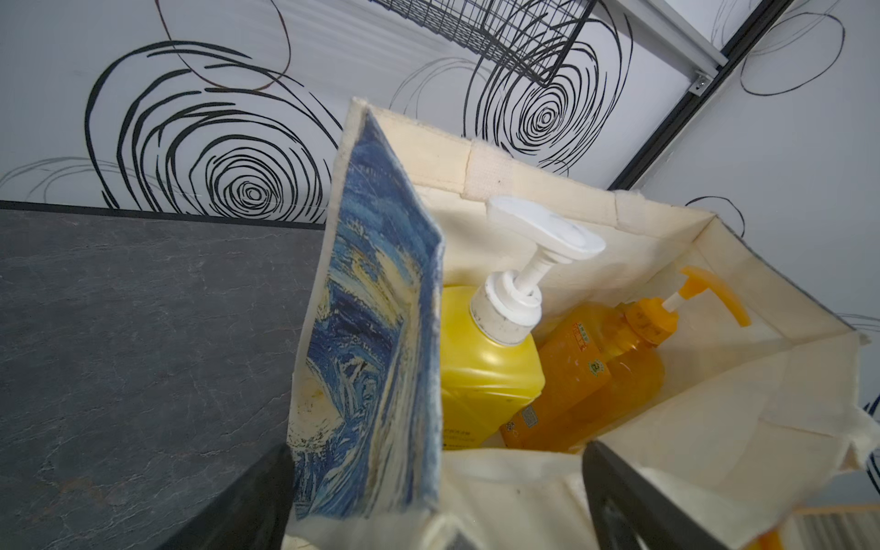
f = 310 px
(1) As a diptych made by cutting this image in two, which panel omits the orange pump bottle near [605, 376], left or right?
A: left
B: right
Solution: A
(2) Suppose someone insists the orange pump bottle near [605, 376] is not closer to the camera than the yellow white-pump bottle near [485, 372]. Are they right or wrong?
A: wrong
B: right
Solution: B
